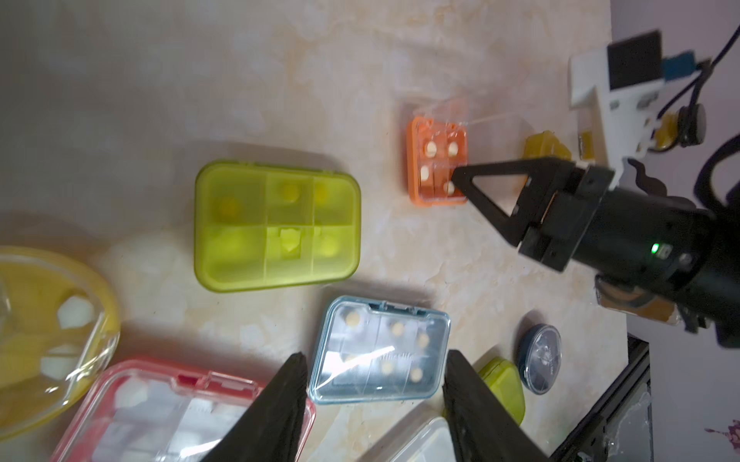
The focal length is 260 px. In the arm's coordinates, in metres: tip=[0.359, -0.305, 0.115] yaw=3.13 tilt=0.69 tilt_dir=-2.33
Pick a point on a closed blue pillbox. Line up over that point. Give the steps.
Closed blue pillbox: pixel (380, 348)
Spot straight below the gripper: (300, 304)
Gap right in the picture ≈ 0.054 m
Gap up in the picture ≈ -0.033 m
Picture right, in the arm's axes = (cos(yaw), sin(yaw)) = (cos(3.13), sin(3.13)) = (-1.000, 0.012)
Picture up, in the arm's axes = (-sin(yaw), cos(yaw)) = (-0.012, -1.000)
Move = gap right × picture right + gap up × picture up = 0.054 × (-1.000, 0.012) + (-0.033) × (-0.012, -1.000) = (-0.054, 0.034) m
New position = tip + move = (0.359, -0.305) + (-0.054, 0.034) = (0.305, -0.271) m
Length of the move = √((-0.054)² + 0.034²) = 0.064 m
Already lined up (within 0.02 m)? 0.064 ≥ 0.02, so no
